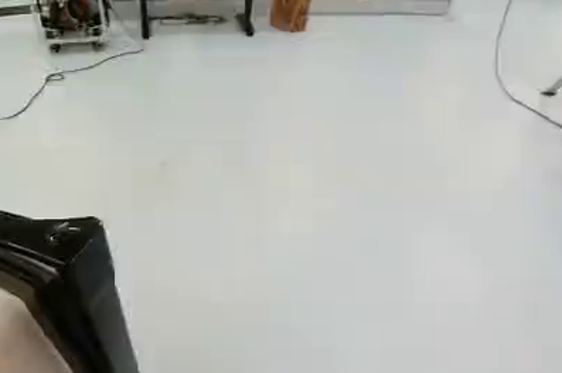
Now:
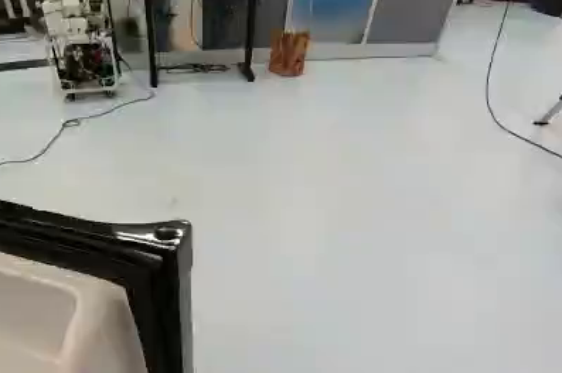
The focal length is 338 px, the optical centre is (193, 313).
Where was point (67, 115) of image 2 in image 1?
[50, 68]
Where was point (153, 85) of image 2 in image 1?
[145, 37]
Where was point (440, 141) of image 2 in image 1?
[445, 109]
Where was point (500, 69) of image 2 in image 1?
[511, 33]
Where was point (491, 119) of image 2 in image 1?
[499, 87]
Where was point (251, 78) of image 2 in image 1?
[250, 32]
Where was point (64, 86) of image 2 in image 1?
[48, 36]
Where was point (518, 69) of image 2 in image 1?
[530, 34]
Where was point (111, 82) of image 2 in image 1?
[98, 32]
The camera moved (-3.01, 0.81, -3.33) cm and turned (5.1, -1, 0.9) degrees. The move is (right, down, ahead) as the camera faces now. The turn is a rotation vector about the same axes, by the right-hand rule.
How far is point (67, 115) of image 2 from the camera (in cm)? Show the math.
In image 1: (50, 68)
Lens distortion: small
Corrected for the turn = (50, 68) rotated by (-5.1, 1, -0.9) degrees = (61, 115)
Shift in x = 61 − 67 = -6 px, too small to triangulate
Estimated depth ≈ 257.7 cm
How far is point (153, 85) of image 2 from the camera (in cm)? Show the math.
In image 1: (145, 37)
Lens distortion: small
Corrected for the turn = (145, 37) rotated by (-5.1, 1, -0.9) degrees = (150, 85)
Shift in x = 150 − 153 = -3 px, too small to triangulate
Estimated depth ≈ 299.6 cm
